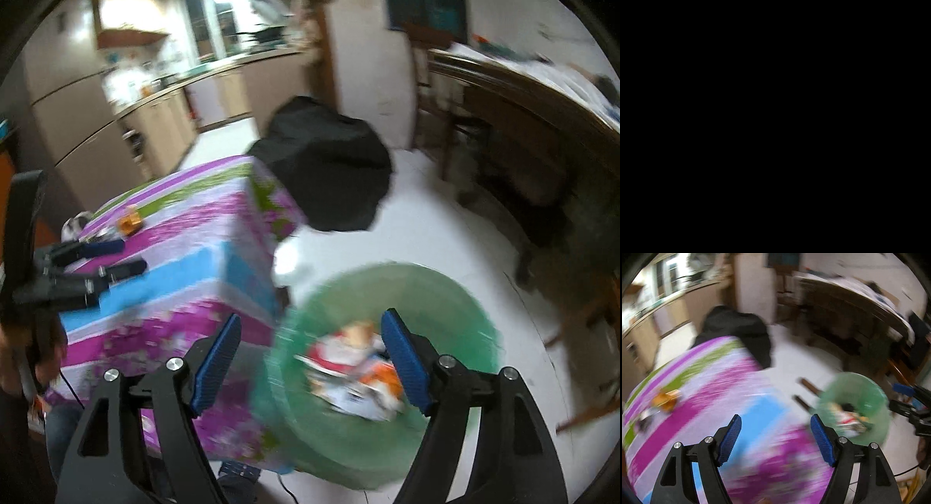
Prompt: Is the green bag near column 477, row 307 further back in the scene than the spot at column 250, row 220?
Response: Nope

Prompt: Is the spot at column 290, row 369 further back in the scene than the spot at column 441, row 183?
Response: Nope

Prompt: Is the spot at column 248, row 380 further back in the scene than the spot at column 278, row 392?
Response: Yep

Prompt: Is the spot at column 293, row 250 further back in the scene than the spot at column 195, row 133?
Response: Nope

